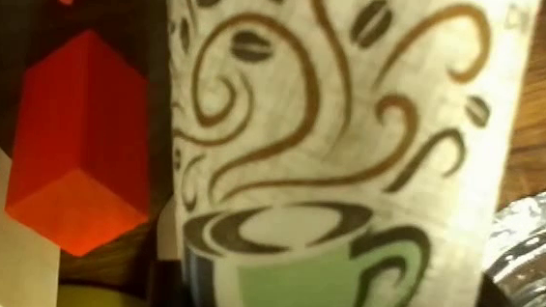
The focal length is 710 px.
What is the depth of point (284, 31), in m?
0.116
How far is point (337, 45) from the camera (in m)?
0.114
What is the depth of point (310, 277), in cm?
12.8
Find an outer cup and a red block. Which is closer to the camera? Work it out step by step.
Outer cup: at (350, 13), depth: about 11.2 cm
Red block: at (79, 186), depth: about 18.0 cm
Depths: 11.2 < 18.0
Closer to the camera: outer cup
